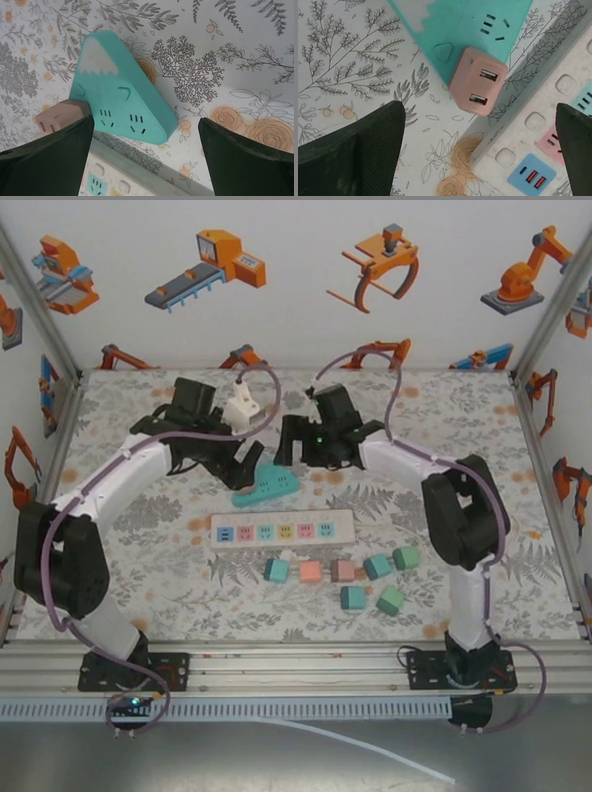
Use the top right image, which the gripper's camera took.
The teal mountain-shaped plastic socket seen at x=451, y=7: how far in front of the fingers, along the direction the hand points? -> The remaining forward travel before the fingers are even with the teal mountain-shaped plastic socket seen at x=451, y=7 is 9.8 centimeters.
The teal mountain-shaped plastic socket seen at x=451, y=7 sits on which side of the fingers, left or right? -> Aligning the TCP with the teal mountain-shaped plastic socket seen at x=451, y=7 requires a shift to the left.
Estimate how much forward motion is left before the fingertips come level with the pink cube-shaped plastic plug seen at x=478, y=81. -> Along where the gripper points, the separation between its tips and the pink cube-shaped plastic plug seen at x=478, y=81 is 3.6 centimeters.
